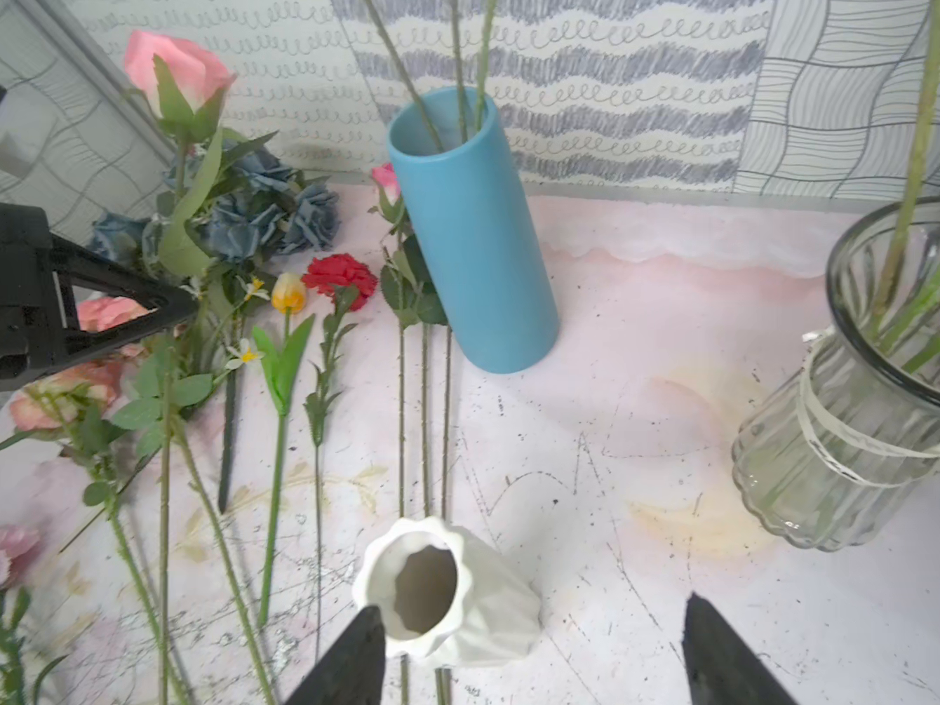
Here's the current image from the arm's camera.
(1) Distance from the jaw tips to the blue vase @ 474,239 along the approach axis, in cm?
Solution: ~25.0 cm
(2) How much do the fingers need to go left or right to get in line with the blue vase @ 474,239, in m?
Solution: left by 0.038 m
